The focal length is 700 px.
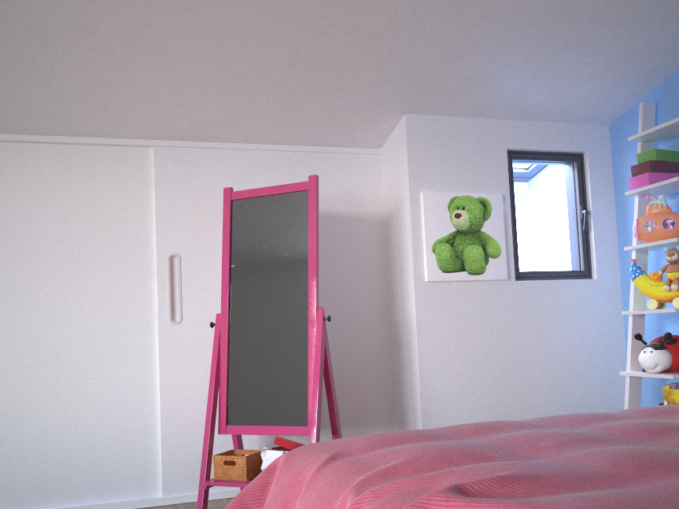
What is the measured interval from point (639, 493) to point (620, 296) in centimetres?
266

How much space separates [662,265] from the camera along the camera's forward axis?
3.45 m

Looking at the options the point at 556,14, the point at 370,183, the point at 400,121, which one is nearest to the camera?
the point at 556,14

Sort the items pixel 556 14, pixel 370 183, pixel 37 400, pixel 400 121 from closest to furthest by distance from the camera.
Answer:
1. pixel 556 14
2. pixel 37 400
3. pixel 400 121
4. pixel 370 183

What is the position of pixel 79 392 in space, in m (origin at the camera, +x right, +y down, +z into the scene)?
(-1.21, 0.64, 3.24)

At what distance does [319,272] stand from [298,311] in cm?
61

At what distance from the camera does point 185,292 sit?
3.42 meters

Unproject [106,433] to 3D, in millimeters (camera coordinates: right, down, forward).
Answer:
(-1093, 842, 3254)

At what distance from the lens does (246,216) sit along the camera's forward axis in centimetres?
324

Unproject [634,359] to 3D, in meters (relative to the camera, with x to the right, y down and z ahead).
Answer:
(1.40, 0.50, 3.28)

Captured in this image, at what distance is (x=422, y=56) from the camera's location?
3.03 meters

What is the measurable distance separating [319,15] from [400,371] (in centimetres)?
178

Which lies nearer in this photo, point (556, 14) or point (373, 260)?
point (556, 14)

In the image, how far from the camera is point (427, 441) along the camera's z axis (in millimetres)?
1983

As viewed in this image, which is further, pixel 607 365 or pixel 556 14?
pixel 607 365

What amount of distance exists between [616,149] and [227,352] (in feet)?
7.66

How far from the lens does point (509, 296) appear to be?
11.6ft

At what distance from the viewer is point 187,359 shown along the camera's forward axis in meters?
3.38

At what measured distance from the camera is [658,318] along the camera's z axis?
3.47 metres

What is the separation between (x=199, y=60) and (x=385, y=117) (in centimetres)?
101

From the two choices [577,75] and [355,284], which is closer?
[577,75]

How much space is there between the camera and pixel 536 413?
11.5 ft

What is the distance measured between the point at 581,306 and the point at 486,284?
22.4 inches
